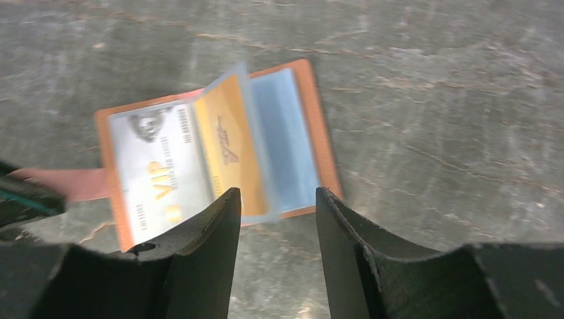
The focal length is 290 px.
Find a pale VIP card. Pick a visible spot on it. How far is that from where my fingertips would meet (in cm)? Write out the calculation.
Where the fingertips would meet: pixel (278, 193), depth ≈ 14.9 cm
Pale VIP card: pixel (159, 157), depth ≈ 20.2 cm
Ahead = object depth - fingertip depth = 20.2 - 14.9 = 5.3 cm
Right of the fingertips ≈ -8.4 cm
Down from the fingertips ≈ -1.9 cm
Straight-line distance = √(ahead² + right² + down²) = √(5.3² + (-8.4)² + (-1.9)²) = 10.1 cm
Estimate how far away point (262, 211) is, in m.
0.18
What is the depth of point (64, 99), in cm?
22.7
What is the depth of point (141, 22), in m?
0.22
